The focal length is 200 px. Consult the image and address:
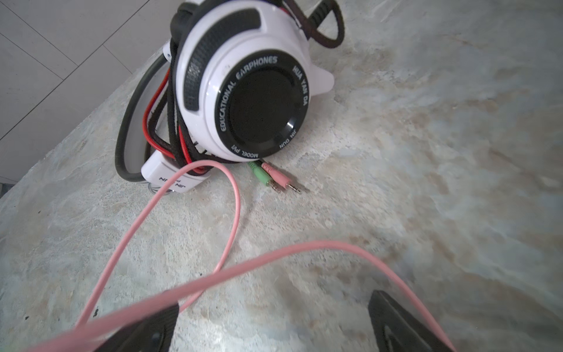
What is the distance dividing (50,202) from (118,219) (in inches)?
6.97

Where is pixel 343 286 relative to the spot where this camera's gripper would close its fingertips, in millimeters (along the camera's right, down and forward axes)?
(48, 8, 33)

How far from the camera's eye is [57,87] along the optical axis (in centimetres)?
37.7

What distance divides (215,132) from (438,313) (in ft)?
0.521

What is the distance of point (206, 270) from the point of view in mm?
165

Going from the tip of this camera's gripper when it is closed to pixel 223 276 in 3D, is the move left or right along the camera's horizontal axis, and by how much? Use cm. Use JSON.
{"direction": "left", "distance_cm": 3.6}

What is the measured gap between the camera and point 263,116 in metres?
0.131

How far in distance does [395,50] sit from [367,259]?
0.179 meters

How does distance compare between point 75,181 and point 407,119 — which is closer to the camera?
point 407,119

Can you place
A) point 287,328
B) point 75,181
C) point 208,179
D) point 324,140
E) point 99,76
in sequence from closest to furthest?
point 287,328, point 324,140, point 208,179, point 75,181, point 99,76

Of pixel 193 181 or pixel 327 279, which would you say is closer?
pixel 327 279

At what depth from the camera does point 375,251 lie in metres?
0.128

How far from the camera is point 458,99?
14.6 cm

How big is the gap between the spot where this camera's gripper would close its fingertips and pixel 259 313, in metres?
0.054

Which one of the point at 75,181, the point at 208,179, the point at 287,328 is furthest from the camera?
the point at 75,181

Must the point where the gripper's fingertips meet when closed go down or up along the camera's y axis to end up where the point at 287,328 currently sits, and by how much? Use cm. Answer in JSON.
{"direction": "down", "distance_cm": 3.4}

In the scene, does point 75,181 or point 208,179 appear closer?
point 208,179

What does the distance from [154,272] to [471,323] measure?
22.7 centimetres

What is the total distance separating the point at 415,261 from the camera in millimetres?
119

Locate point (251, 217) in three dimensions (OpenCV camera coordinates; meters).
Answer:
(-0.017, 0.023, 0.170)

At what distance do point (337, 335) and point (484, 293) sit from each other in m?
0.081

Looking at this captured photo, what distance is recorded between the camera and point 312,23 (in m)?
0.125

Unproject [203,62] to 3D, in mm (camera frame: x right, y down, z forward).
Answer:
(-37, -65, 107)

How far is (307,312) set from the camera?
129 millimetres

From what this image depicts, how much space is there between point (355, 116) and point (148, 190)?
0.760 feet

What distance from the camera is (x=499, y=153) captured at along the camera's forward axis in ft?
0.408

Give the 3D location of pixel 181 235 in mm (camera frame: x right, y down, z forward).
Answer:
(-85, 41, 188)
